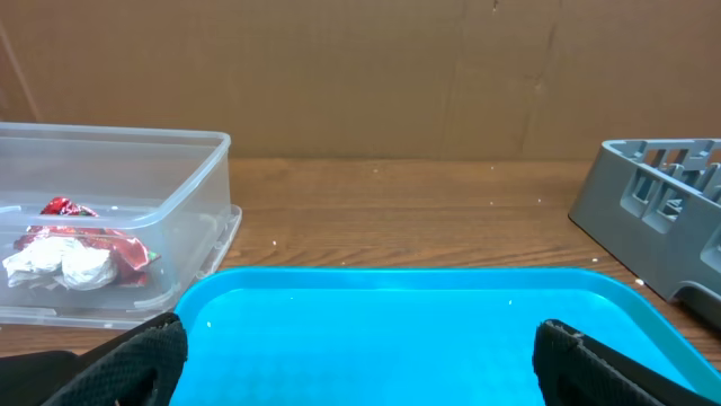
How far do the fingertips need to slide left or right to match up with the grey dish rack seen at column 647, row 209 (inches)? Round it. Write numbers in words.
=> twelve inches to the right
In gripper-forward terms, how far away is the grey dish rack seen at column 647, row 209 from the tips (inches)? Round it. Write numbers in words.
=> ten inches
